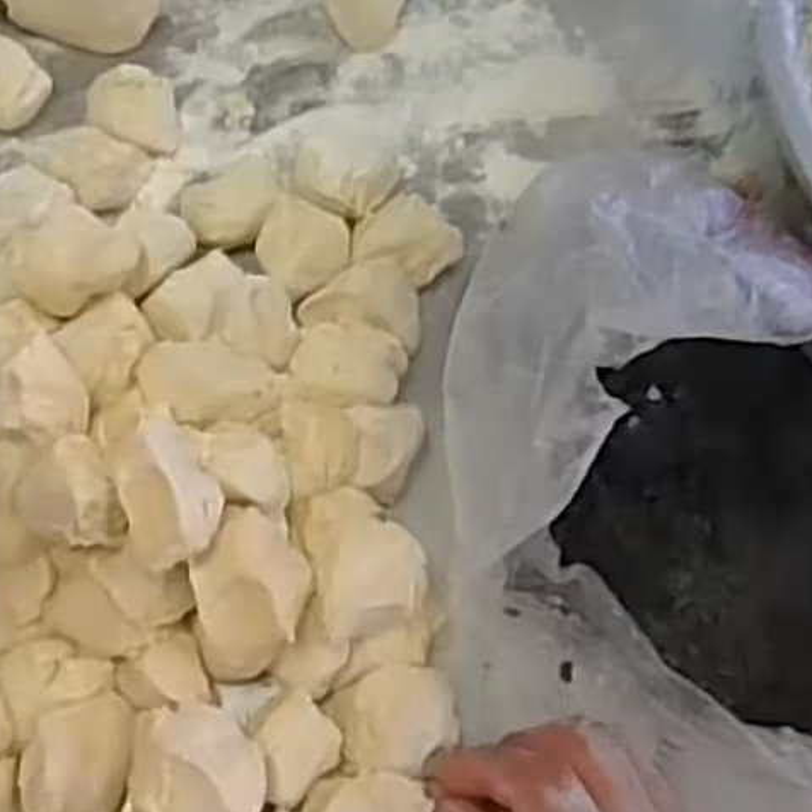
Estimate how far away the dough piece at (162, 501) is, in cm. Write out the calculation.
Opposite edges: (165, 411), (165, 570)
Physical size ≈ 5.8 cm
Size in the image = 570 - 411 = 159 px
Focal length ≈ 1170 px
Distance = focal length × physical size / size in the image = 1170 × 5.8 / 159 = 42.7 cm
